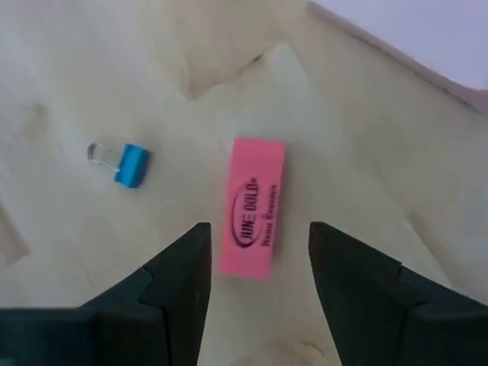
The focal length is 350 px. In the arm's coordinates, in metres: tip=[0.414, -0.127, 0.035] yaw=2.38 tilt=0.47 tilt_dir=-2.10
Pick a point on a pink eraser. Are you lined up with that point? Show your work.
Pink eraser: pixel (253, 205)
Going straight down, the gripper lands at: (263, 233)
Offset right in the image ≈ -0.004 m
Offset up in the image ≈ 0.011 m
Image right, in the arm's axes = (cos(yaw), sin(yaw)) = (cos(2.38), sin(2.38)) = (-0.724, 0.690)
Image up, in the arm's axes = (-sin(yaw), cos(yaw)) = (-0.690, -0.724)
Move = offset right × image right + offset up × image up = -0.004 × (-0.724, 0.690) + 0.011 × (-0.690, -0.724) = (-0.005, -0.011) m
Target = tip + move = (0.414, -0.127) + (-0.005, -0.011) = (0.409, -0.138) m
Length of the move = √((-0.005)² + (-0.011)²) = 0.012 m
Lined up (within 0.02 m)? 0.012 < 0.02, so yes
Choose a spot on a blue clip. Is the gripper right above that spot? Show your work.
Blue clip: pixel (126, 165)
Going straight down, the gripper lands at: (263, 233)
Offset right in the image ≈ -0.053 m
Offset up in the image ≈ 0.027 m
Image right, in the arm's axes = (cos(yaw), sin(yaw)) = (cos(2.38), sin(2.38)) = (-0.724, 0.690)
Image up, in the arm's axes = (-sin(yaw), cos(yaw)) = (-0.690, -0.724)
Move = offset right × image right + offset up × image up = -0.053 × (-0.724, 0.690) + 0.027 × (-0.690, -0.724) = (0.020, -0.056) m
Target = tip + move = (0.414, -0.127) + (0.020, -0.056) = (0.434, -0.183) m
Length of the move = √(0.020² + (-0.056)²) = 0.059 m
Lined up (within 0.02 m)? 0.059 ≥ 0.02, so no
